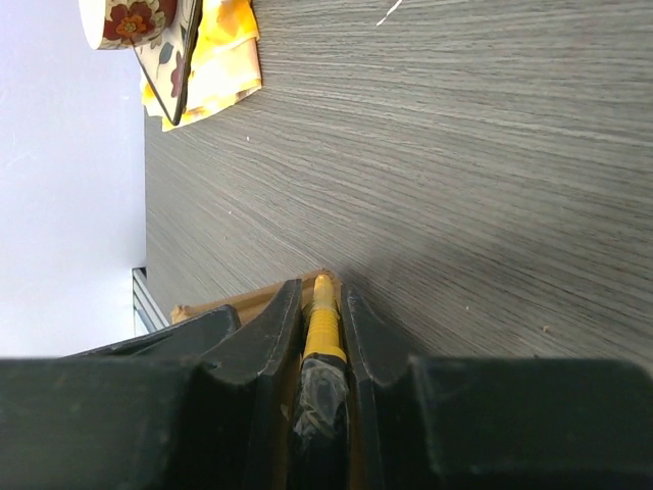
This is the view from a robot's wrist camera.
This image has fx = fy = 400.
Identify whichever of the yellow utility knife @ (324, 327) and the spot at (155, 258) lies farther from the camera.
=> spot at (155, 258)
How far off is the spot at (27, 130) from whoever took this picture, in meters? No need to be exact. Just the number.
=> 0.51
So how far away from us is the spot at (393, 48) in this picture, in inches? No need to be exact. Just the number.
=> 8
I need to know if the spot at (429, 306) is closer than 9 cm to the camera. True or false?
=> false
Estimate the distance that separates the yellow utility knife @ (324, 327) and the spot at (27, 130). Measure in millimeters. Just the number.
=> 593
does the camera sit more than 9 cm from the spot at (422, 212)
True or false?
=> true
